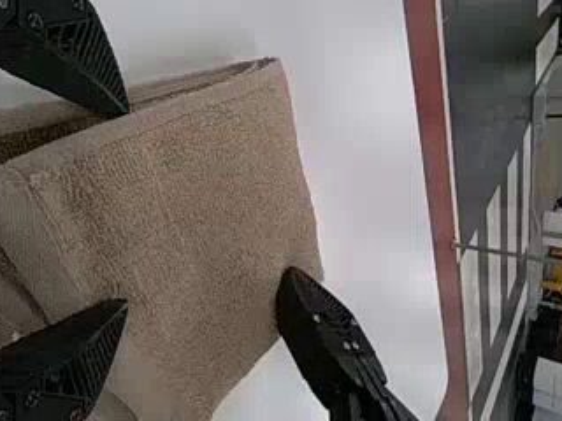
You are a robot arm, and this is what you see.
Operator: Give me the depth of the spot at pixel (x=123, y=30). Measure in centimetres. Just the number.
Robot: 20.6
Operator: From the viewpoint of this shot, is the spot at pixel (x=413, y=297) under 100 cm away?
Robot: yes
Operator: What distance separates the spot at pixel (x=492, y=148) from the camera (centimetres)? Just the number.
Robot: 412.4
